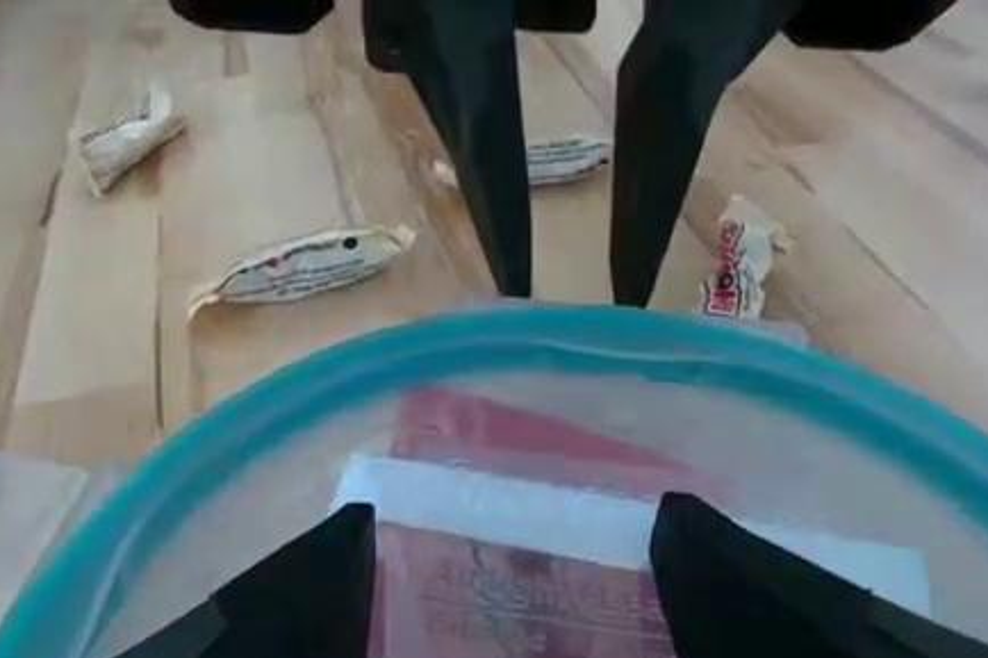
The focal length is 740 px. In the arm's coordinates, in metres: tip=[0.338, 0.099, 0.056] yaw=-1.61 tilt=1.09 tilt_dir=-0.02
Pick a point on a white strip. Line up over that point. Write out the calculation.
White strip: pixel (524, 513)
Spot straight below the gripper: (519, 584)
Gap right in the picture ≈ 0.002 m
Gap up in the picture ≈ 0.011 m
Picture right, in the arm's axes = (cos(yaw), sin(yaw)) = (cos(-1.61), sin(-1.61)) = (-0.039, -0.999)
Picture up, in the arm's axes = (-sin(yaw), cos(yaw)) = (0.999, -0.039)
Move = gap right × picture right + gap up × picture up = 0.002 × (-0.039, -0.999) + 0.011 × (0.999, -0.039) = (0.011, -0.002) m
Target = tip + move = (0.338, 0.099) + (0.011, -0.002) = (0.349, 0.097) m
Distance to move = √(0.011² + (-0.002)²) = 0.011 m
Already lined up (within 0.02 m)? 0.011 < 0.02, so yes
